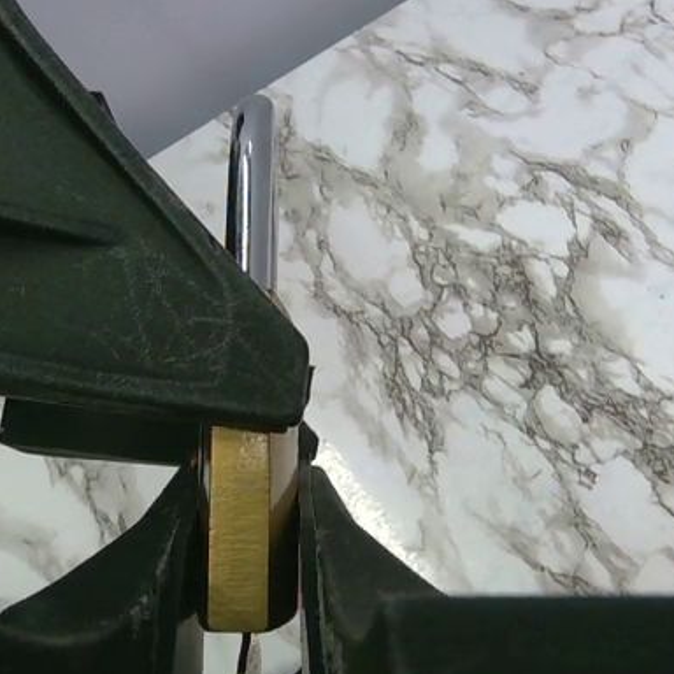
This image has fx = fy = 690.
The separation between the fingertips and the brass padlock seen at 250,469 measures 4.9 centimeters.
